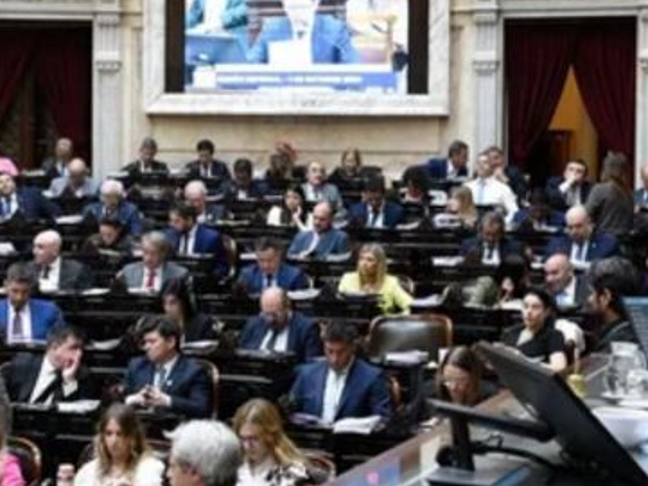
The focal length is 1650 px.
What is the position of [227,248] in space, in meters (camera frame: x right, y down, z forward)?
(-0.81, 0.04, 13.72)

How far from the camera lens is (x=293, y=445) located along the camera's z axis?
289 inches

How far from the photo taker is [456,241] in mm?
14183

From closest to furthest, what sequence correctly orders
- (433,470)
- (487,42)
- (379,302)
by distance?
(433,470)
(379,302)
(487,42)

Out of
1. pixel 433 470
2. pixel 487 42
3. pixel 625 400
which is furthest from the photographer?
pixel 487 42

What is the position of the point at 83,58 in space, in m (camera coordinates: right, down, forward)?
(-2.98, -2.29, 20.41)

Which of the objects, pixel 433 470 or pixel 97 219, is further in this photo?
pixel 97 219

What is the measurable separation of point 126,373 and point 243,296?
2.70m

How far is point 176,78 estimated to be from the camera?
1935 centimetres

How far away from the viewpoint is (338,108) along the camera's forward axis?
18961mm

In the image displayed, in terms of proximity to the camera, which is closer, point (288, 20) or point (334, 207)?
point (334, 207)

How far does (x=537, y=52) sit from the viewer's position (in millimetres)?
19110

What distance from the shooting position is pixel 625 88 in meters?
18.9

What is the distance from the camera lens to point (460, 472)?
124 inches

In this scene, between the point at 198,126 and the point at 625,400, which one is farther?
the point at 198,126

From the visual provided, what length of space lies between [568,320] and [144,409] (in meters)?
3.24

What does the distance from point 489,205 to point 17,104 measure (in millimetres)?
7398

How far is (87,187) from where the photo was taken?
1720 cm

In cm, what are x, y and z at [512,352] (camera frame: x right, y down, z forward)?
(38, 22, 331)

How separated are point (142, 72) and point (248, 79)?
133 cm

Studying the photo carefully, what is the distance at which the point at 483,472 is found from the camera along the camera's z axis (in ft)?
10.5

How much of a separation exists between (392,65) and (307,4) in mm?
1202

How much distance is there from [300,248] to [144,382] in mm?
5038
